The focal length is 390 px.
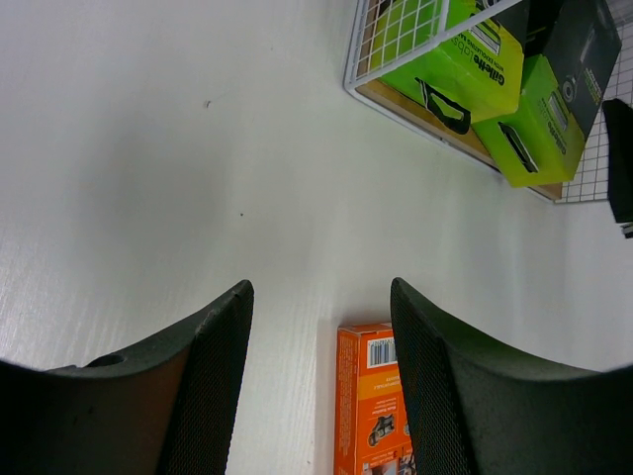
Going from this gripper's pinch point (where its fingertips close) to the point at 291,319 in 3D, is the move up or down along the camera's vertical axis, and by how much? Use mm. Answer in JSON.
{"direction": "down", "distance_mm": 31}

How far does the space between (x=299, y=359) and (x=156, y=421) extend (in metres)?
0.187

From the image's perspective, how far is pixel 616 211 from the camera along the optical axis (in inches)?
10.58

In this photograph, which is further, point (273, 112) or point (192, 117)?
point (273, 112)

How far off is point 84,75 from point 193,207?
79 mm

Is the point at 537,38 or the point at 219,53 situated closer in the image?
the point at 219,53

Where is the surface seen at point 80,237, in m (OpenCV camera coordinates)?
(-0.113, -0.001, 0.180)

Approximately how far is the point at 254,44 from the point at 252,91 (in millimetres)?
29

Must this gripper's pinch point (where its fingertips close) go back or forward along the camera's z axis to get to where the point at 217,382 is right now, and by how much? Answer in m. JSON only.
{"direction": "back", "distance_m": 0.050}

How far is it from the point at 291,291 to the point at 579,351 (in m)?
0.418

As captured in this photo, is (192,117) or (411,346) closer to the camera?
(411,346)

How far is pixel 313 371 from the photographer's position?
0.825 feet

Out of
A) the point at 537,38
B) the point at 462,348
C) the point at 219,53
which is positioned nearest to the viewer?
the point at 462,348

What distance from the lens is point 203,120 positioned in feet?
0.699

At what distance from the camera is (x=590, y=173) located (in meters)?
0.402

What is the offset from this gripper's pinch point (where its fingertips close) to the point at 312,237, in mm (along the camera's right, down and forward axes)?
(-5, -19, 103)

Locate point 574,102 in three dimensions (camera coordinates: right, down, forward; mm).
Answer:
(211, -114, 321)

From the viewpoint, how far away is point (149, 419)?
6.2 cm

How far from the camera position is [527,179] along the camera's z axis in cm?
34.2

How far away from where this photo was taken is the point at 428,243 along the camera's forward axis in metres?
0.316

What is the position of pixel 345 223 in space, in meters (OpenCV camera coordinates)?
(0.016, -0.011, 0.268)

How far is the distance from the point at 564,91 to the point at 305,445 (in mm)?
334

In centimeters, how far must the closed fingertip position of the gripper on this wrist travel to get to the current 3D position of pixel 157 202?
10.4

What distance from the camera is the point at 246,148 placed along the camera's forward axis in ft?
0.746

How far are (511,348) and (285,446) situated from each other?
0.199m

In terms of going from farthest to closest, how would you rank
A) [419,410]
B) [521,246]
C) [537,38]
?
[521,246], [537,38], [419,410]

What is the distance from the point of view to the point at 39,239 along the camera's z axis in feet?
0.559
